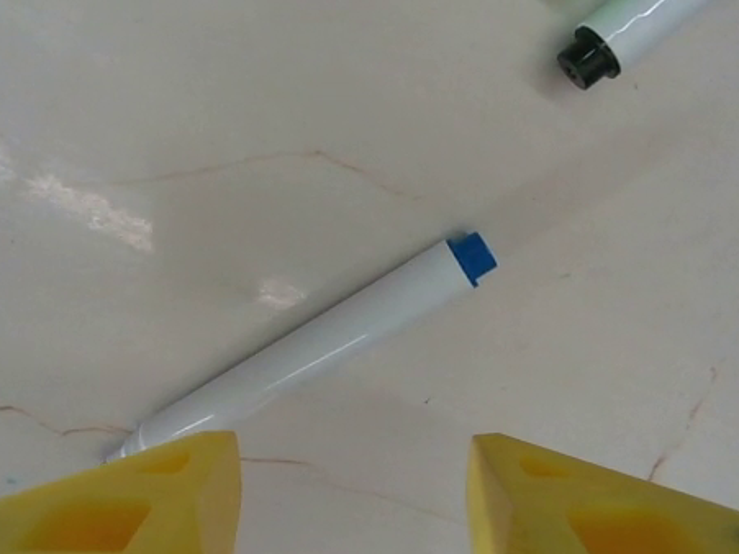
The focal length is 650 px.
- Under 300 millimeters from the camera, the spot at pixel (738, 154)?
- yes
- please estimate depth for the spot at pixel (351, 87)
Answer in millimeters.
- 102 millimeters
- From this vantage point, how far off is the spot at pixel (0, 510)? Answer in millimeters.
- 68 millimeters
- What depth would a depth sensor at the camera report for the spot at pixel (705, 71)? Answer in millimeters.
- 108 millimeters
